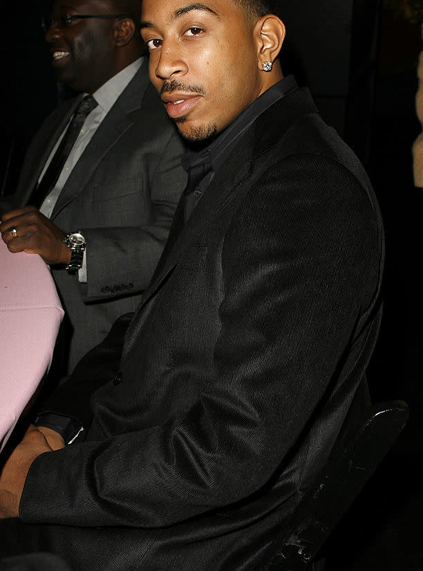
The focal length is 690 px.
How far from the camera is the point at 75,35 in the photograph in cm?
218

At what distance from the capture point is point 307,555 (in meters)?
0.93

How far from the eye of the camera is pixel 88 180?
1992 mm

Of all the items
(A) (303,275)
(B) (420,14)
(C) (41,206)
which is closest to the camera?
(A) (303,275)

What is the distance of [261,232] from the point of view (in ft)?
2.99

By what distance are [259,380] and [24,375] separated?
0.45 metres

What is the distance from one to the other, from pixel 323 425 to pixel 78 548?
0.43 m

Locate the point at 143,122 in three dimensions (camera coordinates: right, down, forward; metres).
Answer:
(-0.20, -0.47, 1.99)

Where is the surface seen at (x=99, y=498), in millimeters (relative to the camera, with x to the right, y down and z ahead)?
(-162, 308, 1016)

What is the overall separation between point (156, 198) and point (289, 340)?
3.75 feet

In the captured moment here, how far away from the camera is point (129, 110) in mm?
2030

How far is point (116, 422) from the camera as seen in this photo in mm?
1245

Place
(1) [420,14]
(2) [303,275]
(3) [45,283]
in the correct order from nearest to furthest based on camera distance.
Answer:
(2) [303,275]
(3) [45,283]
(1) [420,14]

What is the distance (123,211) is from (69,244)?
0.84 feet

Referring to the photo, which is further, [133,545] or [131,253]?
[131,253]

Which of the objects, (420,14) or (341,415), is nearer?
(341,415)

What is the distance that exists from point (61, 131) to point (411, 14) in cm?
965

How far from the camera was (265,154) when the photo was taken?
1.09 m

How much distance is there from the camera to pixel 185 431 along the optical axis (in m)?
0.97

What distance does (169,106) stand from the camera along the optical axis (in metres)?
1.23

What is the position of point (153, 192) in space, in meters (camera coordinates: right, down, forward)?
(-0.16, -0.26, 1.94)

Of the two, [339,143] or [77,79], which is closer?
[339,143]

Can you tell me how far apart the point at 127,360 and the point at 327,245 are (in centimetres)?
50
